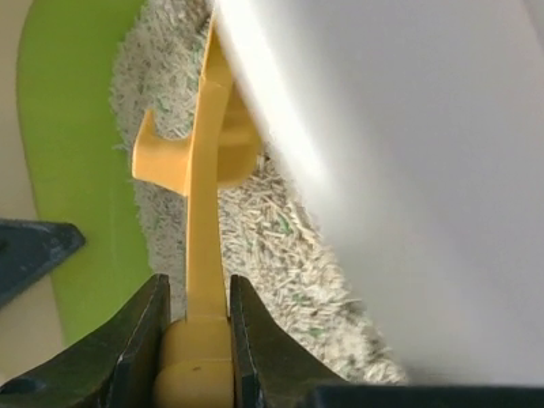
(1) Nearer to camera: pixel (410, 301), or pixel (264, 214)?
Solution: Pixel (410, 301)
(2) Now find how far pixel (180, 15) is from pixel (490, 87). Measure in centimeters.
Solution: 21.9 centimeters
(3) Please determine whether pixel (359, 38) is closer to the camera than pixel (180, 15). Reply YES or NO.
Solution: YES
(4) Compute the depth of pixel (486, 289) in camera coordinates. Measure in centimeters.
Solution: 8.8 centimeters
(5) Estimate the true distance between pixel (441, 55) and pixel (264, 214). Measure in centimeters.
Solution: 16.9 centimeters
